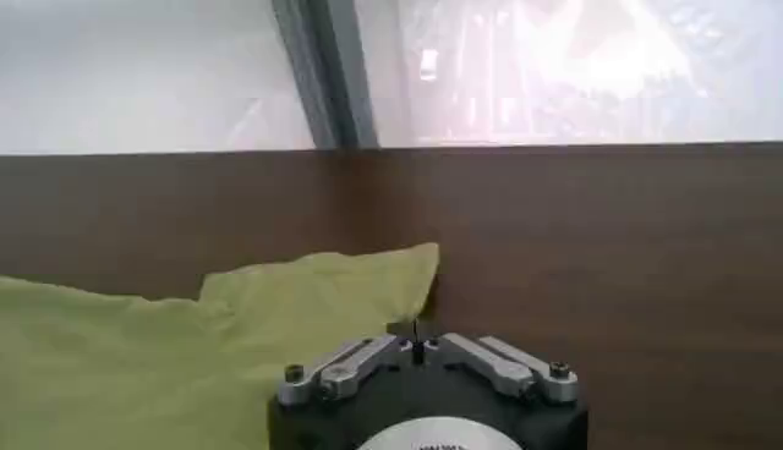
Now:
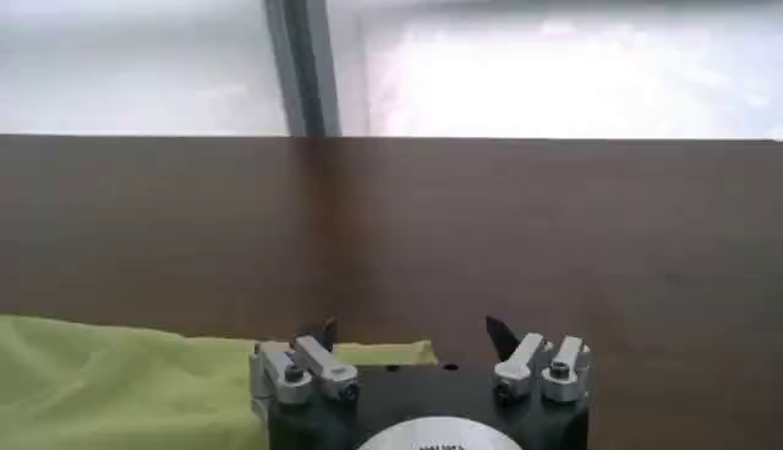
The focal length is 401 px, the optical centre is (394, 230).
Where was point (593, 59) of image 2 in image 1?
[673, 120]
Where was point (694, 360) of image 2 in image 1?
out of view
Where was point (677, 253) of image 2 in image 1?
out of view
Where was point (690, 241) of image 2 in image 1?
out of view
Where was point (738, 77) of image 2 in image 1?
out of view
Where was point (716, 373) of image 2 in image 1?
out of view
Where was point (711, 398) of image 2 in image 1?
out of view
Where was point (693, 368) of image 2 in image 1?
out of view
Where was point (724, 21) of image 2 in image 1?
out of view
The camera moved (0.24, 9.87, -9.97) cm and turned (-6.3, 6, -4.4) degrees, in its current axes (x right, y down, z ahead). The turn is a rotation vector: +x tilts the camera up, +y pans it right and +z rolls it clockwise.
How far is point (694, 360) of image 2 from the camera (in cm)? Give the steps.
In image 1: out of view, so can't triangulate
Depth ≈ 29.7 cm
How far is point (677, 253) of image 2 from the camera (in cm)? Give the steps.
In image 1: out of view, so can't triangulate
Depth ≈ 40.2 cm
